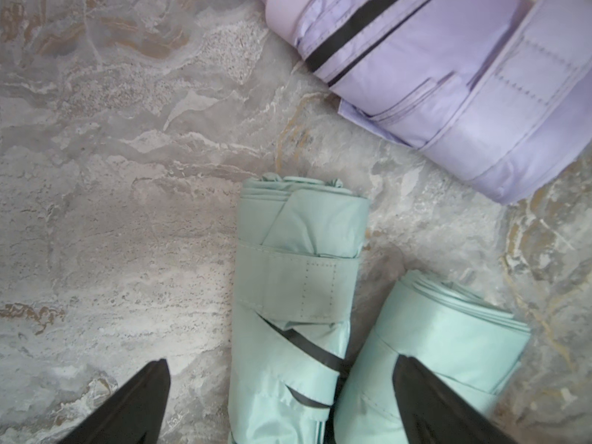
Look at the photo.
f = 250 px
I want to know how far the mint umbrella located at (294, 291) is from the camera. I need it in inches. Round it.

5

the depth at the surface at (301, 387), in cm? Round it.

12

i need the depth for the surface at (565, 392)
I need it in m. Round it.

0.16

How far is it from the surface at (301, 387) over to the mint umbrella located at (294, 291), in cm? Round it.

5

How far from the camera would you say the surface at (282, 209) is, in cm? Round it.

12

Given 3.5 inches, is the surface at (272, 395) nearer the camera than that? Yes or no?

No.

